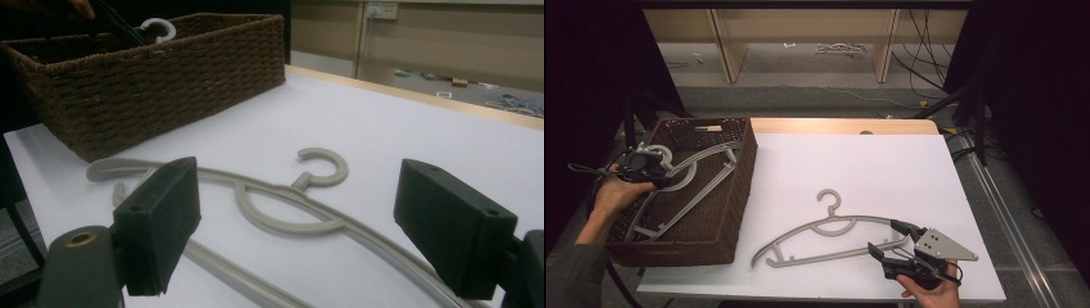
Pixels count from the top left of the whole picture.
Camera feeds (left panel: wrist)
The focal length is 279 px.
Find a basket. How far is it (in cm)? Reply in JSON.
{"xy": [159, 77], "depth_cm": 37.9}
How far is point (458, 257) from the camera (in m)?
0.07
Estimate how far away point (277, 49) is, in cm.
51.8
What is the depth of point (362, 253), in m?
0.23
